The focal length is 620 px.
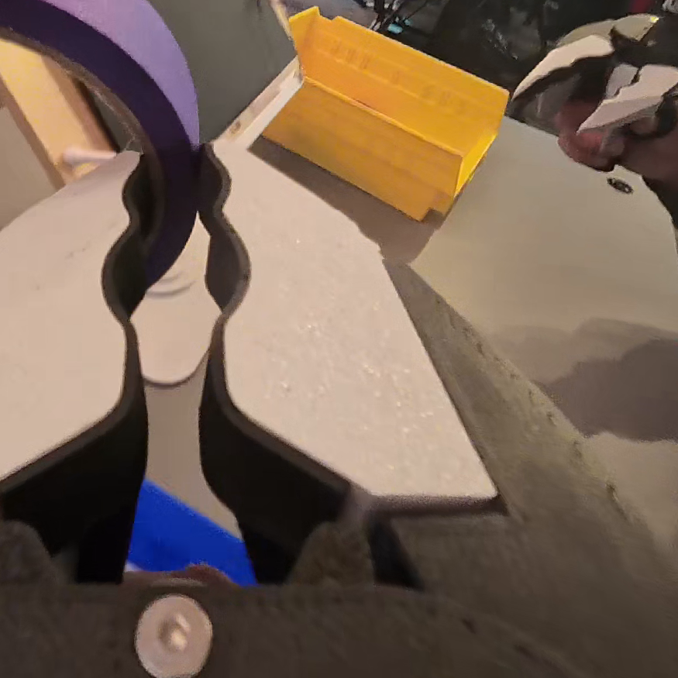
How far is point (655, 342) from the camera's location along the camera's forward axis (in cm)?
74.0

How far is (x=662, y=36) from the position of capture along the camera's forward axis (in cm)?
52.4

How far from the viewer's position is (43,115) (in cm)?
27.4

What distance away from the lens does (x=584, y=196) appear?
2.997 ft

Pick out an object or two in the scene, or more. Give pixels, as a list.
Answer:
- yellow bin [383,113]

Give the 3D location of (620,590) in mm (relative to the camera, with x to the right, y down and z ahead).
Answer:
(23, 20, 70)

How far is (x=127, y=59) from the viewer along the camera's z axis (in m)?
0.094

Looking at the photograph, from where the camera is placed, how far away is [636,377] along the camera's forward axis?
690mm

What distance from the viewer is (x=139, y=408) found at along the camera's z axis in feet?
0.245

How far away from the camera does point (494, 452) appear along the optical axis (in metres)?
0.077
